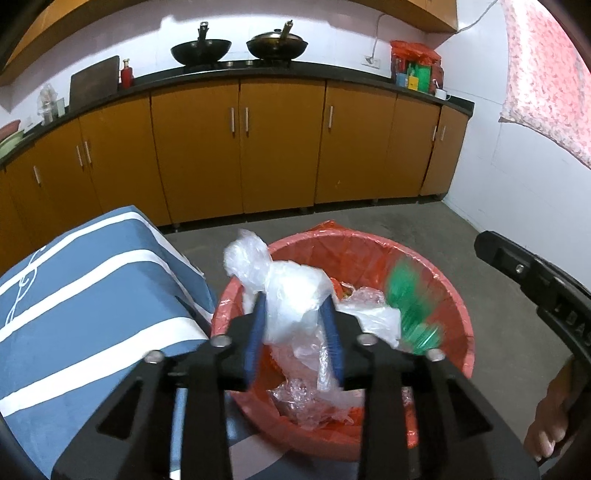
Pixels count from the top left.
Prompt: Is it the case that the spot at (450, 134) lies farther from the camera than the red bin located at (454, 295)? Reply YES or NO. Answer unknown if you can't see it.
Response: YES.

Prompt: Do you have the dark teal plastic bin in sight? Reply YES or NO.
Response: NO.

